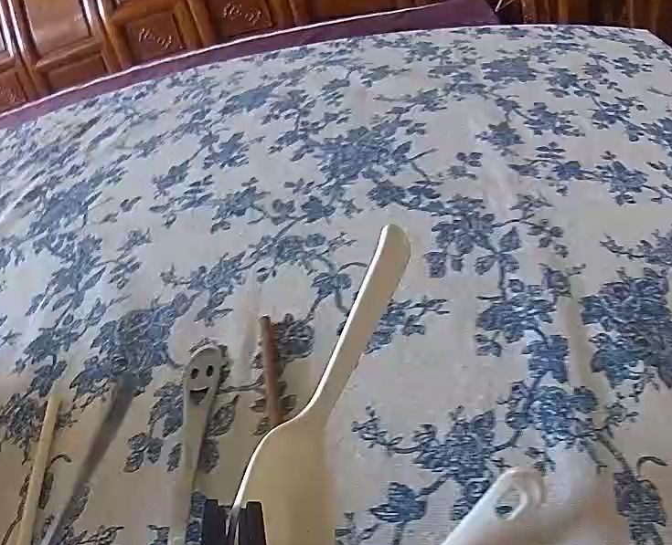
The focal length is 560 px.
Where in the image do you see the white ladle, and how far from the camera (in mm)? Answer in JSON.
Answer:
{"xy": [454, 542], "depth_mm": 150}

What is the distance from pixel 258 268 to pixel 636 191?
0.215m

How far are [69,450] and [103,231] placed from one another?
17.7 cm

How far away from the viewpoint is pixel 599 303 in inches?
8.85

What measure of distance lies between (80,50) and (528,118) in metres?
1.238

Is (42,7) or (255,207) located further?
(42,7)

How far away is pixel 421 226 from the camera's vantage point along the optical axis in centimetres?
28.7

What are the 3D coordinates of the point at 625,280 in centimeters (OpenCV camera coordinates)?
(13.2, -0.2, 23.3)

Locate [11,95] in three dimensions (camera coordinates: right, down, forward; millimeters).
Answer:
(-851, -532, 1316)

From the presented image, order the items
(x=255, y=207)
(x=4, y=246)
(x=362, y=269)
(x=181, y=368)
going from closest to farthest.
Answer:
(x=181, y=368)
(x=362, y=269)
(x=255, y=207)
(x=4, y=246)

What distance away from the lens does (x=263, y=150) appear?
39.4 cm

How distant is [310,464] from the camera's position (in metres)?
0.142

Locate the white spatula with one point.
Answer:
[326, 385]

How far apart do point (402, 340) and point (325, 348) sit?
0.032 m

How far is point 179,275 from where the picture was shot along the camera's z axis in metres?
0.292

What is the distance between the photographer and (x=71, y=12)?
1.198 meters

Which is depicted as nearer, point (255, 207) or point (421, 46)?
point (255, 207)

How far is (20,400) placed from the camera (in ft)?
0.776

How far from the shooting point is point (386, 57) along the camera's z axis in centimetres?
51.6
